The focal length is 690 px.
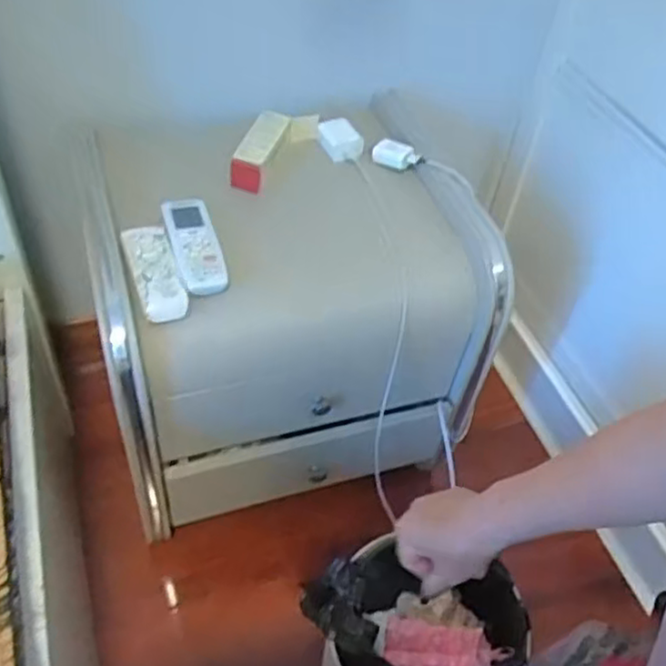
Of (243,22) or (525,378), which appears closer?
(243,22)

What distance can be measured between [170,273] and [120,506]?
457 millimetres

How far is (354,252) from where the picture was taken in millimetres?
913

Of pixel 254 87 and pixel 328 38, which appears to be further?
pixel 254 87

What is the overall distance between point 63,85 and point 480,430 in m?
0.976

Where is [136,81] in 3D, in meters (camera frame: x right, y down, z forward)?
(-0.356, -0.454, 1.247)

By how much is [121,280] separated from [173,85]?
643mm

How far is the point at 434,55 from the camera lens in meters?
1.249

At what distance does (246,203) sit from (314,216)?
0.297ft

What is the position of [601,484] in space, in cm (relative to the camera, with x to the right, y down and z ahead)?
(18.4, 10.4, 47.2)

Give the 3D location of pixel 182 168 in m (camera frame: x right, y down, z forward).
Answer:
(-0.213, -0.233, 0.977)

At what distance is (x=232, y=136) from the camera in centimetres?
101.9

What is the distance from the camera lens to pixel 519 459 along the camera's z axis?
1.235 meters

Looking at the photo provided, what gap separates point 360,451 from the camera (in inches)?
38.24

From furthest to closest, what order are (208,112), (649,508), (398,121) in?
(208,112), (398,121), (649,508)

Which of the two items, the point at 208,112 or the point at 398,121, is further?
the point at 208,112

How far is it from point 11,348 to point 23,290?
0.356ft

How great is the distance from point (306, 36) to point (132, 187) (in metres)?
0.416

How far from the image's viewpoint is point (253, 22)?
111.4 cm

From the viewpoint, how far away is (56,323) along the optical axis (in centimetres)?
120.2

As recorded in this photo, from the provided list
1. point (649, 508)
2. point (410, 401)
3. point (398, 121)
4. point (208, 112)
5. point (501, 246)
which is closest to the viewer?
point (649, 508)

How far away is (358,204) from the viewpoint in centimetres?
92.3

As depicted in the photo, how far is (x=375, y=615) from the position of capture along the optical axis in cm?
79.7
